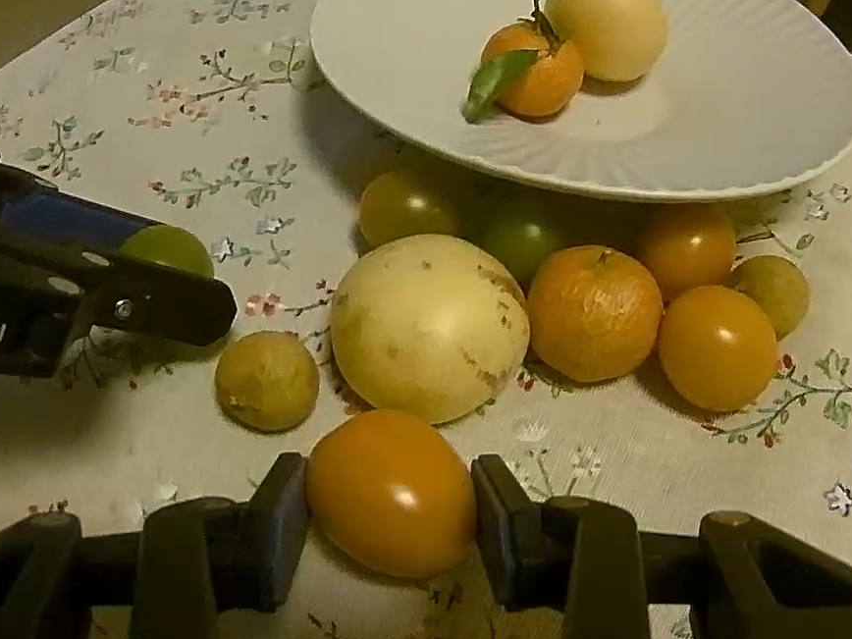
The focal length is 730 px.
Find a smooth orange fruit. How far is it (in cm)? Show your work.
Position in the image: (393, 490)
Edge pixels: (337, 427), (450, 569)
Apparent span = √((450 - 337)² + (569 - 427)²) = 181 px
Real span ≈ 3.5 cm
Depth = focal length · real span / apparent span = 730 · 3.5 / 181 = 14.1 cm
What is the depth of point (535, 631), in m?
0.153
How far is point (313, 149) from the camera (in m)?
0.272
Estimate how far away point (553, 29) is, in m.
0.249
